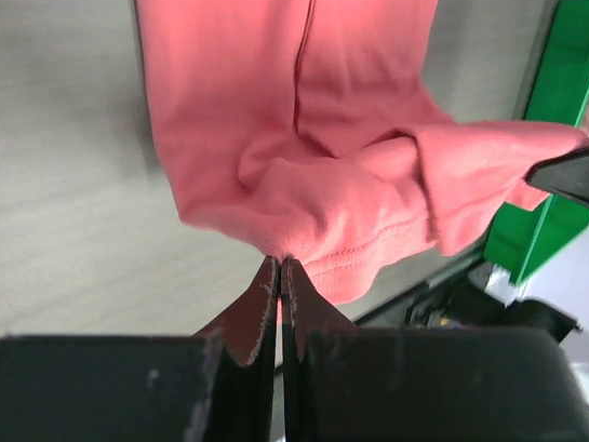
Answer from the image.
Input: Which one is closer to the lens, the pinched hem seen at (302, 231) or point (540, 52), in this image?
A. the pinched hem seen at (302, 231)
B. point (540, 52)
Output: A
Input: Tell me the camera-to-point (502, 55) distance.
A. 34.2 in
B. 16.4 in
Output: B
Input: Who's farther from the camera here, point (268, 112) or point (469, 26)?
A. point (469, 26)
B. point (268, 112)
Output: A
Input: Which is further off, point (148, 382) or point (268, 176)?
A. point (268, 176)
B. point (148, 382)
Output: A
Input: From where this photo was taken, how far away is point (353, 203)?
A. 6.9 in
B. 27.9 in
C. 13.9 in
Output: A
